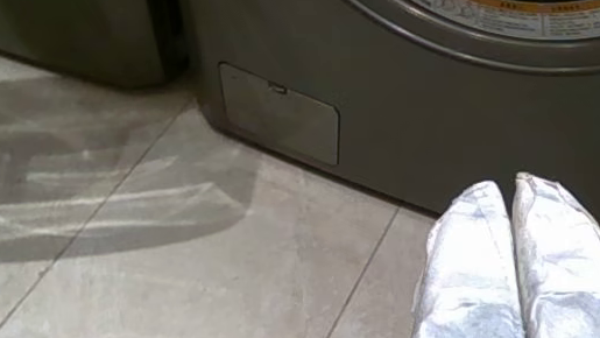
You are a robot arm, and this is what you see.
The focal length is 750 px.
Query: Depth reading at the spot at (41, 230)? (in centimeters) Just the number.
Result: 103.2
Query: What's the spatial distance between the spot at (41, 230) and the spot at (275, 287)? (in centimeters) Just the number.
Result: 30.8
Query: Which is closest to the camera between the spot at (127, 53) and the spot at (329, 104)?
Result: spot at (329, 104)
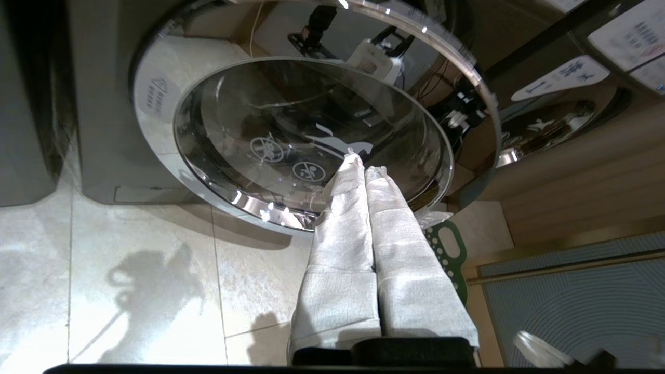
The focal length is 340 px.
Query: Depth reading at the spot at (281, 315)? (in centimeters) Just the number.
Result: 109.3
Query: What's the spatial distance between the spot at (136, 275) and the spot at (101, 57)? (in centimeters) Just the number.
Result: 68.5
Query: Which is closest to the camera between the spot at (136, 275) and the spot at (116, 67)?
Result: spot at (116, 67)
